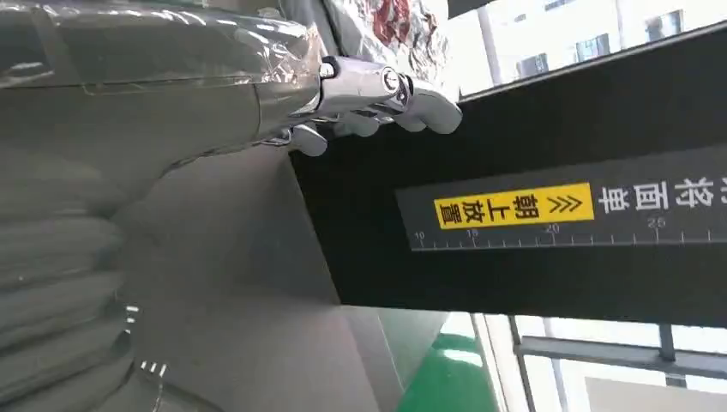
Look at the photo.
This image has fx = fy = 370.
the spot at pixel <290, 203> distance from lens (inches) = 11.6
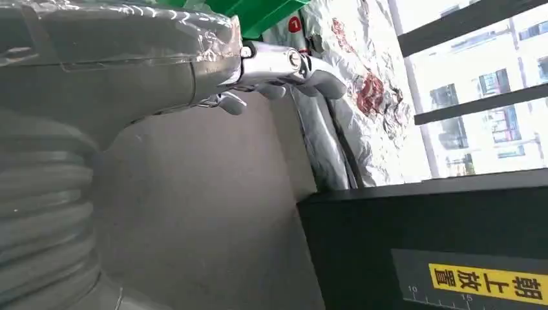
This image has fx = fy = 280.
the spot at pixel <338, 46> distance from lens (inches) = 12.6
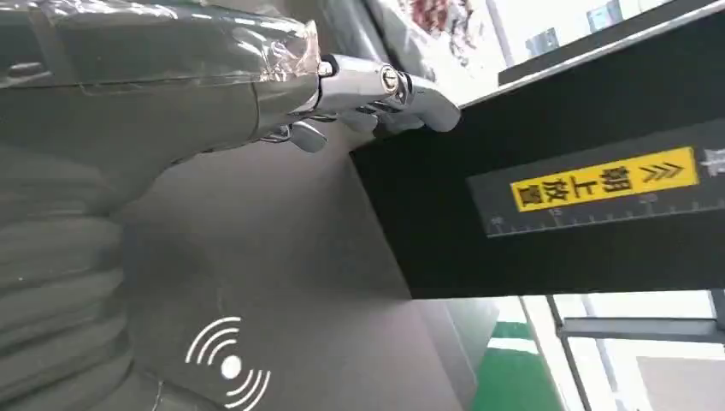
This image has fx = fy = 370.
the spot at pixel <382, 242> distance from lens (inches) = 12.2
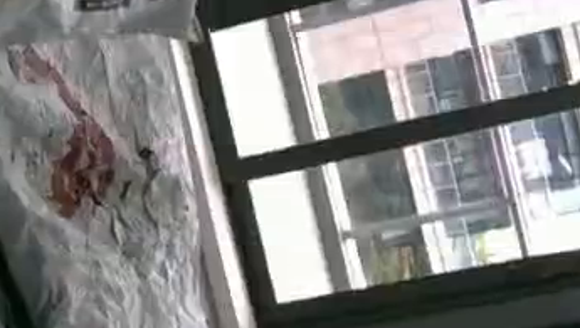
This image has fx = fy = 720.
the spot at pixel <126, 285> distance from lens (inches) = 18.0
